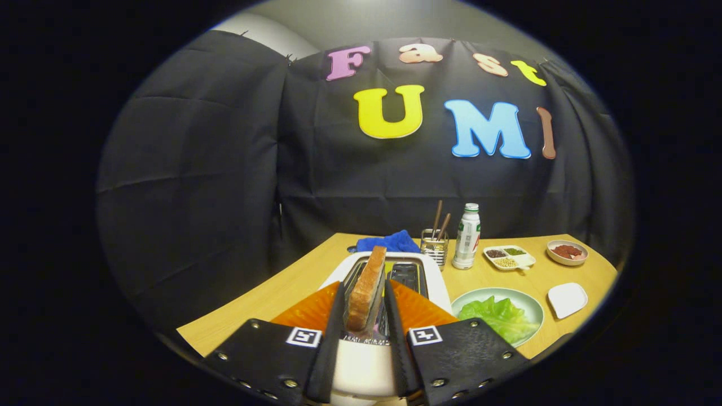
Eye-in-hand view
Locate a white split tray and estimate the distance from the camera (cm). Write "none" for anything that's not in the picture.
(509, 257), 44.1 cm

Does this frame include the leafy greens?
yep

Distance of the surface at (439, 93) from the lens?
60.6 cm.

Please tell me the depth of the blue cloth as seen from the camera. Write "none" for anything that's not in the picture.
Maybe 53.4 cm.

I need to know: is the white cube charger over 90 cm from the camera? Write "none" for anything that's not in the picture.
none

